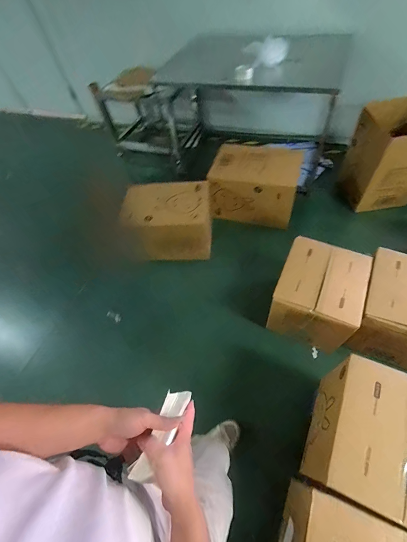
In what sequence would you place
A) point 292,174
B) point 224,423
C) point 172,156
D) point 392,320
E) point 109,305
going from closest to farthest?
point 392,320, point 224,423, point 292,174, point 109,305, point 172,156

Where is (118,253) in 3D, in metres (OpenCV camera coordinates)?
(-0.506, -0.106, 1.586)

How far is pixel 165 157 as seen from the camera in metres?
2.121

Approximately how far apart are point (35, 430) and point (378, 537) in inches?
30.75

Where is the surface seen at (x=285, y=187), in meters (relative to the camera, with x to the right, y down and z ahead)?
(0.482, -0.491, 1.557)

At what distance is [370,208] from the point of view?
66.68 inches

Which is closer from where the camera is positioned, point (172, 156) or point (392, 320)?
point (392, 320)

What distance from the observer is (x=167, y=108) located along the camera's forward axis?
1.922 metres

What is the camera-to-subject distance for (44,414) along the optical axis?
392 millimetres

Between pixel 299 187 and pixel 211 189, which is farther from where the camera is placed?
pixel 299 187

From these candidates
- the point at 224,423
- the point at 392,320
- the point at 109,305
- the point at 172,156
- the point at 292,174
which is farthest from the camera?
the point at 172,156

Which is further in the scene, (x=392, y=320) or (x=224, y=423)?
(x=224, y=423)

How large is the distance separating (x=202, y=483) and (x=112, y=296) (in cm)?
134.1

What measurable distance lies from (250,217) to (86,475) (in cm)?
156.5

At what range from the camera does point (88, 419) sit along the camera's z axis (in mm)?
412

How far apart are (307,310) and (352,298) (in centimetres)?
19.1

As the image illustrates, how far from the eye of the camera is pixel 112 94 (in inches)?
74.43

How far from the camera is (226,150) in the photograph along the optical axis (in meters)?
1.553

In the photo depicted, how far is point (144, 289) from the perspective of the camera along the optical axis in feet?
5.578

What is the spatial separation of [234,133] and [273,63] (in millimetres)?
716

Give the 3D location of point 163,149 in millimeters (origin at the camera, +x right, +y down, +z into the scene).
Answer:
(-314, -949, 2066)

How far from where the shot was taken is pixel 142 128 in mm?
2278

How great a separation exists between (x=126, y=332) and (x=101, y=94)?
1679 millimetres
